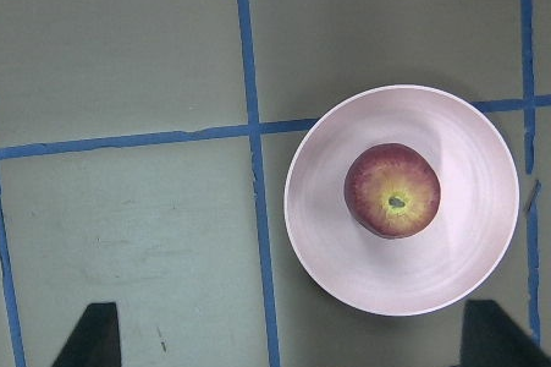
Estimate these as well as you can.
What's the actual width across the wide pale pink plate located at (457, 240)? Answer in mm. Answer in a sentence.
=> Side to side, the width of the wide pale pink plate located at (457, 240) is about 198 millimetres.
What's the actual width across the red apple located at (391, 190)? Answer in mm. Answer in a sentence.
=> Side to side, the width of the red apple located at (391, 190) is about 74 millimetres.
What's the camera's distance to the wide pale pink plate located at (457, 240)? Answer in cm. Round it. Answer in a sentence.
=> The wide pale pink plate located at (457, 240) appears at a camera distance of 51 centimetres.
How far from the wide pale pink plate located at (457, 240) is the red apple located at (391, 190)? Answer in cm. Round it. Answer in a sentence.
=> The actual distance between the red apple located at (391, 190) and the wide pale pink plate located at (457, 240) is close to 11 centimetres.
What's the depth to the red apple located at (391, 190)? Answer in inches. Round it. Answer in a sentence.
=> The camera sees the red apple located at (391, 190) at a depth of 17 inches.
